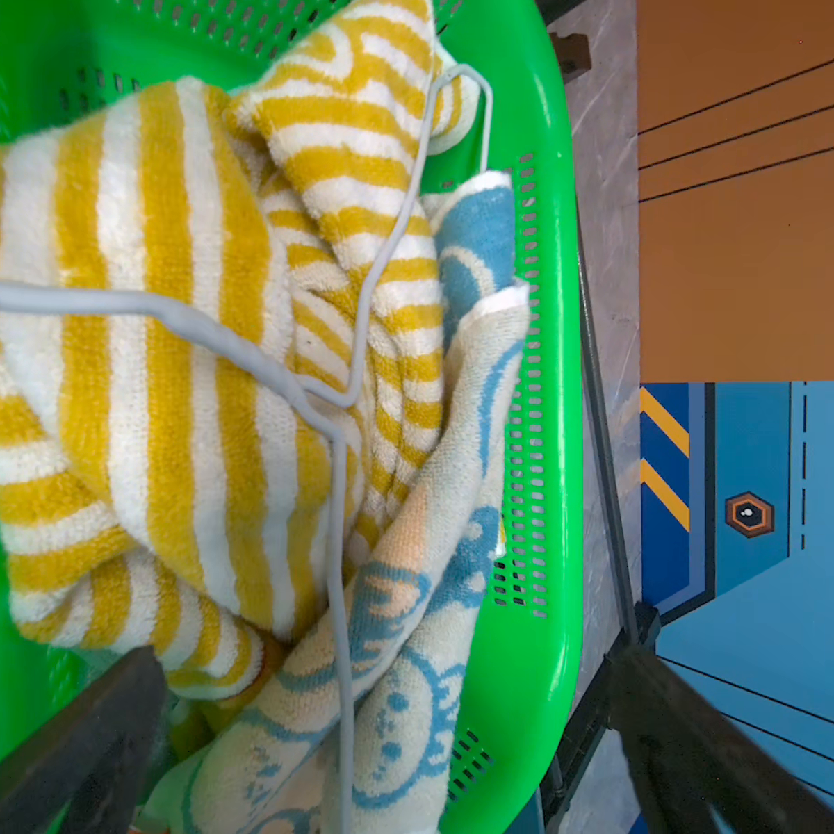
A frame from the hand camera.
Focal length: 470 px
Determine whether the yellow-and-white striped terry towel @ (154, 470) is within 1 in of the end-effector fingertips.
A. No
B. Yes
A
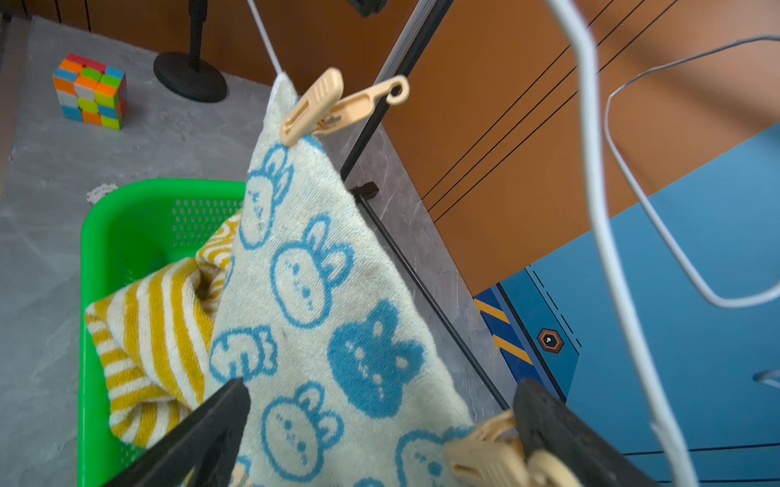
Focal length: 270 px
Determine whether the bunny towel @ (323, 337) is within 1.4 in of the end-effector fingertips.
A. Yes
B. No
B
